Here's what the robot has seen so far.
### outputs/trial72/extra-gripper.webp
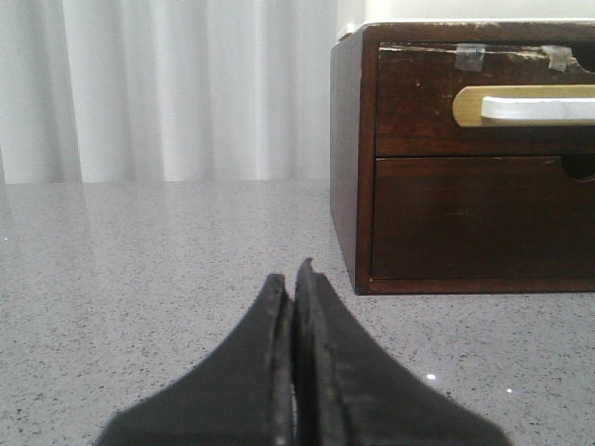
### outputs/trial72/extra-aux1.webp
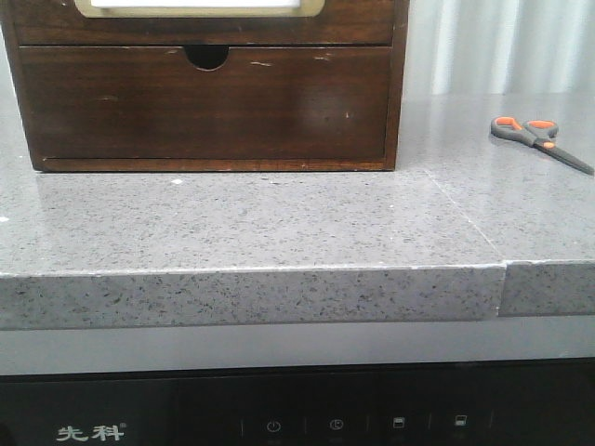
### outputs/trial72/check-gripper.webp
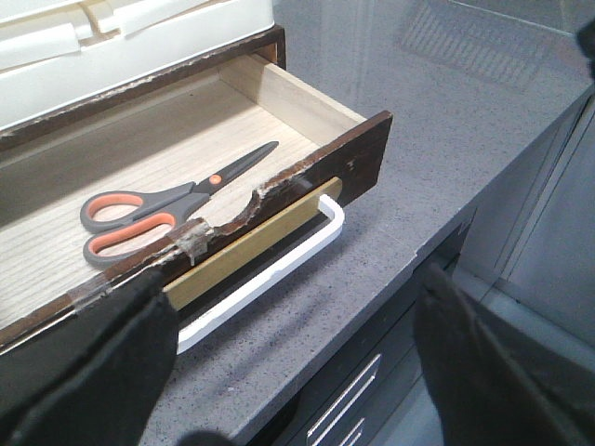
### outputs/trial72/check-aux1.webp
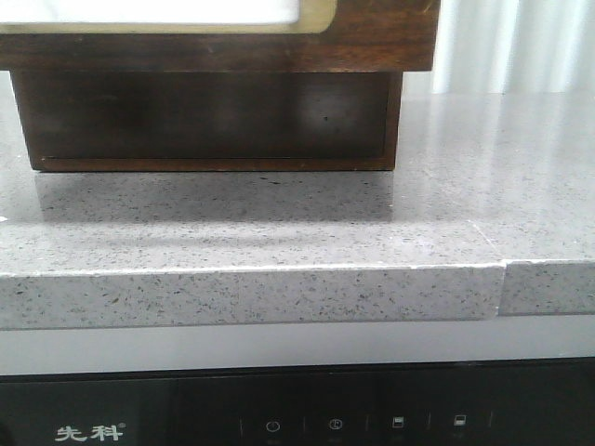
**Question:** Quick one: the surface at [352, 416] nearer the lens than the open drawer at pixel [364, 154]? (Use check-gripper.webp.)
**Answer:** No.

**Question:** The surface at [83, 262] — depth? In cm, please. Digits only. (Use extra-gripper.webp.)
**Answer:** 45.4

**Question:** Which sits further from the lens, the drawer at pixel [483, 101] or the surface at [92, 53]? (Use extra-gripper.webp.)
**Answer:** surface at [92, 53]

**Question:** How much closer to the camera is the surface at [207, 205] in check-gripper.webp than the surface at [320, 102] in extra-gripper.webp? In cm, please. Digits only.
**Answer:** 39.1

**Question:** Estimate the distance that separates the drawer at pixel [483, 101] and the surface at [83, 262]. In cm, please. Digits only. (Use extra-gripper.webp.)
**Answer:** 38.9

